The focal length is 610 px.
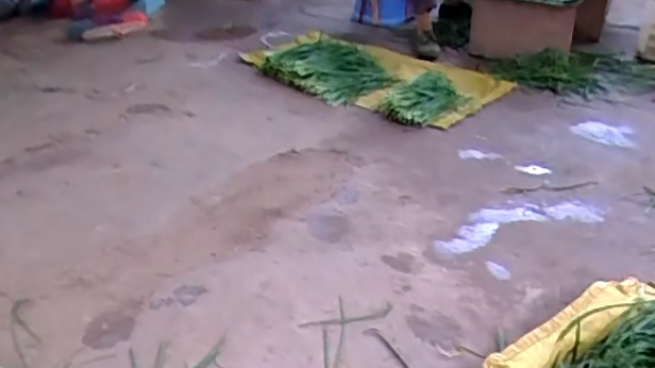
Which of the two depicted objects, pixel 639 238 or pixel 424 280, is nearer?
pixel 424 280

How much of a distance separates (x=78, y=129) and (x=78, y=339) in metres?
0.726

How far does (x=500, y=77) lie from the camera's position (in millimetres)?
2295

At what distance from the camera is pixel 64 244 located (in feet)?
3.917

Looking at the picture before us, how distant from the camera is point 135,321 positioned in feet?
3.374

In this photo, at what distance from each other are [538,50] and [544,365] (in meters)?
1.696

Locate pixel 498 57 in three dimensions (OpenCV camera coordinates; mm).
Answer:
(658, -486, 2336)

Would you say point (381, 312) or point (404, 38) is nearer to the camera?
point (381, 312)

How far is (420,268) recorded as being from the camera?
1220 millimetres

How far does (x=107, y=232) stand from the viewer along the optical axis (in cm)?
120.9

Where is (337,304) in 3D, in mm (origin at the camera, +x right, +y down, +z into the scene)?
(19, 222, 1116)

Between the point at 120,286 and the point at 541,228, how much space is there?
0.930m

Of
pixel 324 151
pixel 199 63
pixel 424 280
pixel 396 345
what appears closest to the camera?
pixel 396 345

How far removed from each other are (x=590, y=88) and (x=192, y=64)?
150.1 centimetres

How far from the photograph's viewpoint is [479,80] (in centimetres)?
223.5

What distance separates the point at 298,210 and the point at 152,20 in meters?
1.212

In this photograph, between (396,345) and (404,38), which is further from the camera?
(404,38)

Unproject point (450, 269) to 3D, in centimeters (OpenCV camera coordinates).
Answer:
(25.1, 17.5, 123.8)

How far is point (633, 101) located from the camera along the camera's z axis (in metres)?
2.311

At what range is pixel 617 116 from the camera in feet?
7.019

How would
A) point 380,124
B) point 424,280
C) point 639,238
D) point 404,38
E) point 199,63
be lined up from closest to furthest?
point 424,280 < point 639,238 < point 380,124 < point 199,63 < point 404,38

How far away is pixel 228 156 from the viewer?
5.032ft

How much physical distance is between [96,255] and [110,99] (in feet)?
2.327
